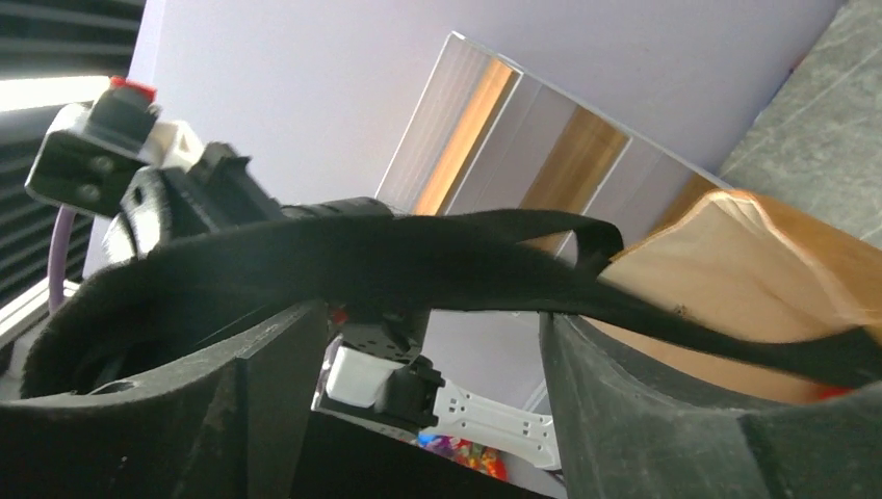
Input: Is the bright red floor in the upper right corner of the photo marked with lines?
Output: The floor is grey, with faint lines.
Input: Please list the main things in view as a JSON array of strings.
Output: ["black strap-like band", "dark gripper fingers", "robot arm parts", "brown paper-like bag", "wood and white panelled furniture", "floor", "white perforated bar", "colourful items"]
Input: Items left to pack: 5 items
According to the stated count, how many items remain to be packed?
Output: 5 items
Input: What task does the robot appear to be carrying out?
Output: Apparently handling a brown bag.
